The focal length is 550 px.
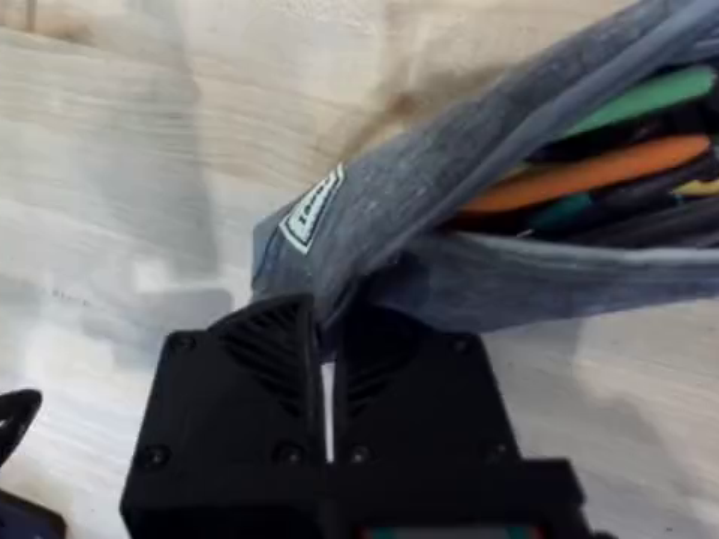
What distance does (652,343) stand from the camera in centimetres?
25.4

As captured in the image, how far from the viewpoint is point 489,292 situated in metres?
0.205

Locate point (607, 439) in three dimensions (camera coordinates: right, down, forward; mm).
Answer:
(116, 80, 267)

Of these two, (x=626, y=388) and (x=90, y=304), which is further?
(x=90, y=304)

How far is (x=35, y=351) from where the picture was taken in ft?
1.041

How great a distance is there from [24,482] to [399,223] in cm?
32.0

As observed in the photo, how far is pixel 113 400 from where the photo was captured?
12.41 inches

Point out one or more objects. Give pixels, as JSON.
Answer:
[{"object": "bag", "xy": [463, 225]}]

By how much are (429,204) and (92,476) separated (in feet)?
0.931

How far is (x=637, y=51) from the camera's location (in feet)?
0.598

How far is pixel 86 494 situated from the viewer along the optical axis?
13.17 inches

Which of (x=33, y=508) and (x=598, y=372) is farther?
(x=33, y=508)

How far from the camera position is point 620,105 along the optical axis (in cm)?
20.4

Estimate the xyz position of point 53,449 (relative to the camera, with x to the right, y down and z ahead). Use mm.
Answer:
(-192, 113, 332)

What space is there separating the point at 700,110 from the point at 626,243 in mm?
52

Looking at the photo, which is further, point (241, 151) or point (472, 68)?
point (241, 151)

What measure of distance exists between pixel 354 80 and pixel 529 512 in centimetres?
20.4

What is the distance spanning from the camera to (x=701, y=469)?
0.861 feet
